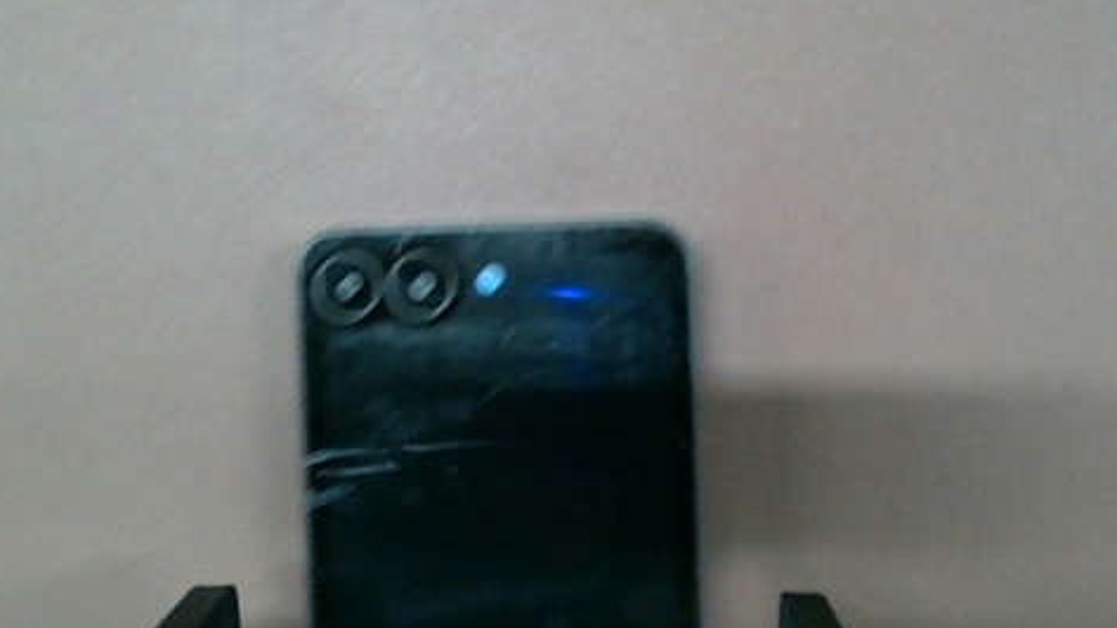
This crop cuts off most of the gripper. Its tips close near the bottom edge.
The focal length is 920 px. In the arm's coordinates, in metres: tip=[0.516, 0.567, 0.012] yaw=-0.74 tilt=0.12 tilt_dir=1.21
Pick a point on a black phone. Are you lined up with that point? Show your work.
Black phone: at (501, 473)
Where the gripper would land: (520, 604)
Gap right in the picture ≈ -0.003 m
Gap up in the picture ≈ 0.024 m
Picture right, in the arm's axes = (cos(yaw), sin(yaw)) = (cos(-0.74), sin(-0.74)) = (0.738, -0.674)
Picture up, in the arm's axes = (-sin(yaw), cos(yaw)) = (0.674, 0.738)
Move = gap right × picture right + gap up × picture up = -0.003 × (0.738, -0.674) + 0.024 × (0.674, 0.738) = (0.014, 0.020) m
Target = tip + move = (0.516, 0.567) + (0.014, 0.020) = (0.530, 0.587) m
Distance to move = √(0.014² + 0.020²) = 0.024 m
Lined up (within 0.02 m)? 0.024 ≥ 0.02, so no
